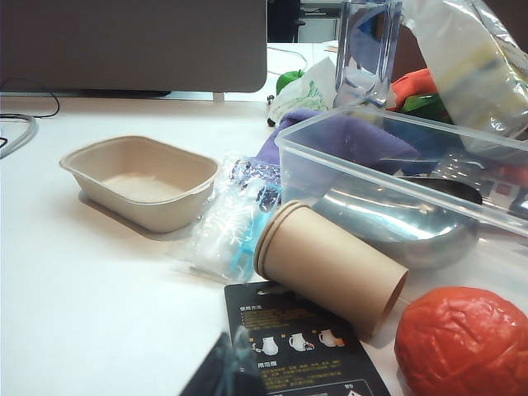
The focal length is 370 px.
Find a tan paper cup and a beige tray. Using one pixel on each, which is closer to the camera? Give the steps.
Tan paper cup: at (305, 253), depth ≈ 27.2 cm
Beige tray: at (157, 183), depth ≈ 47.7 cm
Depths: 27.2 < 47.7
Closer to the camera: tan paper cup
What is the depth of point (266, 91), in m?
0.85
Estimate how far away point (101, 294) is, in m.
0.32
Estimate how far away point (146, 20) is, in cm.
70.8
